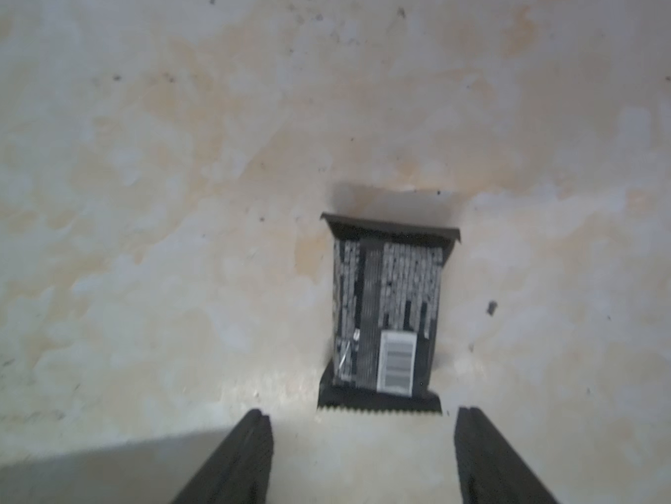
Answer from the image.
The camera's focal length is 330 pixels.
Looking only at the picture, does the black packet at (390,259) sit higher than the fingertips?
yes
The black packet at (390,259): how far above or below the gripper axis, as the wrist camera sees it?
0.018 meters up
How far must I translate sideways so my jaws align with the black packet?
0.008 meters right
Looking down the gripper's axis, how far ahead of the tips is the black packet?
0.046 meters
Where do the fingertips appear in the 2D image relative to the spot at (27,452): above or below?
above
